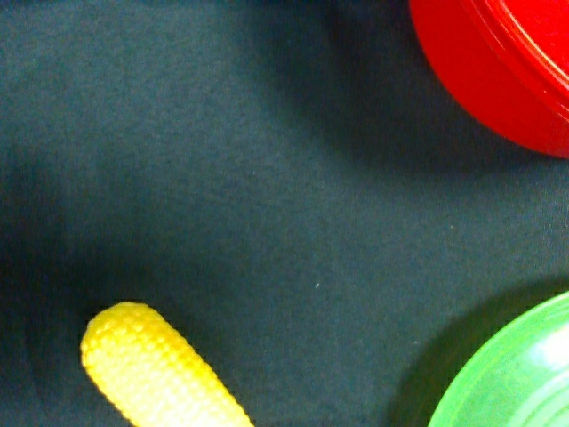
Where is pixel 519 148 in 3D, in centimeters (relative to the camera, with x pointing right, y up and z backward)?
(9.8, 2.8, -22.8)

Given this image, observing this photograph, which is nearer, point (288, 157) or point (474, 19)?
point (474, 19)

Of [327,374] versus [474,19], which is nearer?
[474,19]

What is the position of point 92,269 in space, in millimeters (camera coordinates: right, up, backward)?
(-82, -24, -232)

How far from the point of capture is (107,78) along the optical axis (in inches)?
9.16

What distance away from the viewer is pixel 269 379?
23.0 cm

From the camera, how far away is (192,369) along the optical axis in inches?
8.16

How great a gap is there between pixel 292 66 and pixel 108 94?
0.262 feet

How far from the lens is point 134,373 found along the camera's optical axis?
201 mm

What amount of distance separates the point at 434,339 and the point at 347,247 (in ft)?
0.173

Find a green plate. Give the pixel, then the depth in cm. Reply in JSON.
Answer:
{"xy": [516, 374], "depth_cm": 22.0}

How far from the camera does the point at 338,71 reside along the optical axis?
0.230m

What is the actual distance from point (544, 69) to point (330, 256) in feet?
0.391

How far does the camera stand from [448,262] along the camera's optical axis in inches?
8.99

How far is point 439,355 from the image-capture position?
22.8cm

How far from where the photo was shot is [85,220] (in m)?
0.232

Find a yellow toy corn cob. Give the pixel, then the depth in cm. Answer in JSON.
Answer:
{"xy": [152, 368], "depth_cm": 20.1}

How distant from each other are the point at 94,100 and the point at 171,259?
75mm
